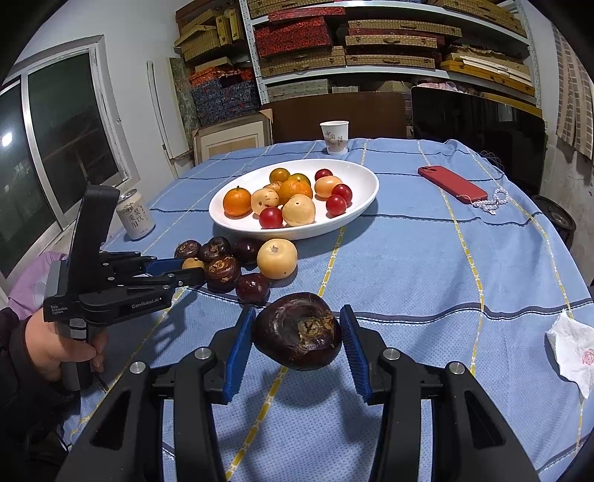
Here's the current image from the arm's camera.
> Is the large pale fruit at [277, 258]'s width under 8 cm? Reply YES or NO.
YES
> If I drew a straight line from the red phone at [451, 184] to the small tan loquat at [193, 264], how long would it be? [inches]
16.7 in or so.
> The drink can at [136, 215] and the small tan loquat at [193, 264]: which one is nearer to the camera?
The small tan loquat is in front.
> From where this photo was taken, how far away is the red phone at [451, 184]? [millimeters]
Maybe 329 mm.
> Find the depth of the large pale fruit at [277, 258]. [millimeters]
Close to 219 mm.
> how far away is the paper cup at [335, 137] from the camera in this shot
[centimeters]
I'd say 50.5 cm.
